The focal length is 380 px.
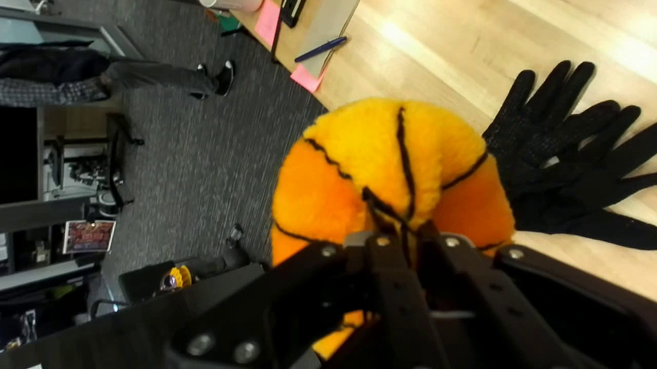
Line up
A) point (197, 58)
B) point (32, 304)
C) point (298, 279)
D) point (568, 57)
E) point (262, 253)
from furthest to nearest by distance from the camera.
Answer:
point (32, 304) > point (197, 58) > point (262, 253) > point (568, 57) > point (298, 279)

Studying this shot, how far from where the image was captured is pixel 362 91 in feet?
2.209

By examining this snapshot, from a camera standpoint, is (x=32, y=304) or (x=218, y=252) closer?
(x=218, y=252)

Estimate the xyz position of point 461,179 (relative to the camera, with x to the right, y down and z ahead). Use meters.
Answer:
(0.058, -0.002, 0.165)

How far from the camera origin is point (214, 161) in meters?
2.784

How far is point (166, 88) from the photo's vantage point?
3.112 m

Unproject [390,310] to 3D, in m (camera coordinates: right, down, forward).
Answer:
(0.014, 0.029, 0.086)

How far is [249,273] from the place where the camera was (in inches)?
97.63

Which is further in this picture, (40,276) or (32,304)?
(32,304)

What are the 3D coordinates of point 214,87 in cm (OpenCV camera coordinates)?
(-78.4, -66.6, 259.3)

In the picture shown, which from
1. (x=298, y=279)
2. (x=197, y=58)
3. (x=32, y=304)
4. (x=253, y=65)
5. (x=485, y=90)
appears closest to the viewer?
(x=298, y=279)

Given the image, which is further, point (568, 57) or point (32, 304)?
point (32, 304)

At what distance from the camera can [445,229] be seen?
166 millimetres

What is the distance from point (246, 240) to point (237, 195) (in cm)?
32.0

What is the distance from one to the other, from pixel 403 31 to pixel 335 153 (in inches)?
20.05

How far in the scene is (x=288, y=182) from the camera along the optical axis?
0.175 metres

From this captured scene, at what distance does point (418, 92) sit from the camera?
1.974 ft

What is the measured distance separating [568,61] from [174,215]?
11.003ft

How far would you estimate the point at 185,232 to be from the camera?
3.246 m

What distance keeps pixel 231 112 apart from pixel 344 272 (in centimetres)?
257.9

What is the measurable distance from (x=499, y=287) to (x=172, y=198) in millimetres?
3520

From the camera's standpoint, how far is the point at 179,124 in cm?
305.0

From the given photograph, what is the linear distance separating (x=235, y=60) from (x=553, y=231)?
7.618 feet
